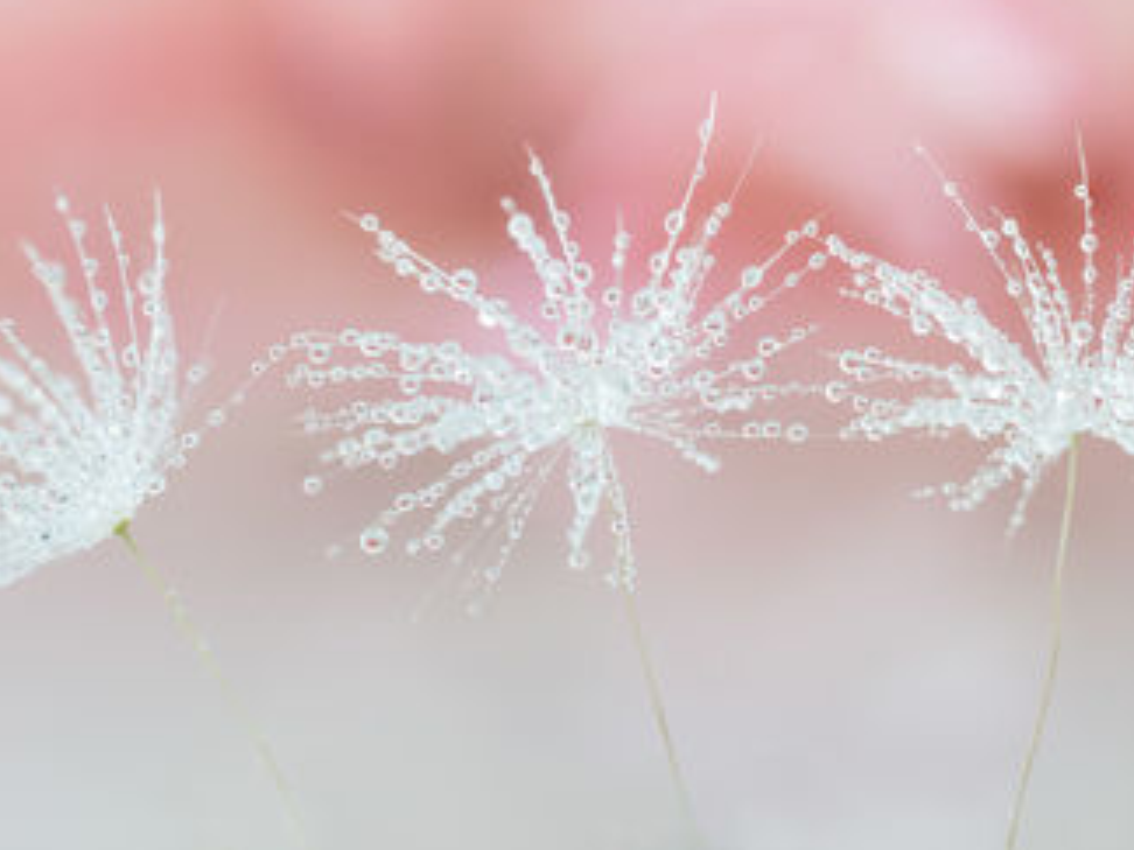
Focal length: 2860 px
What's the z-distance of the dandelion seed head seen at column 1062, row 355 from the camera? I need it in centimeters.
5.6 cm
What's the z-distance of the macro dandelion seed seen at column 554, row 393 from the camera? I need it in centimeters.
5.6 cm
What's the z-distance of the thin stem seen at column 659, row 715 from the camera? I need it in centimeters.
5.5 cm
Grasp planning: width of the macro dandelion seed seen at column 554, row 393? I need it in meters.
0.011 m
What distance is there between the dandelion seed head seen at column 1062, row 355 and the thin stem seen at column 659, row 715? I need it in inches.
0.4 in
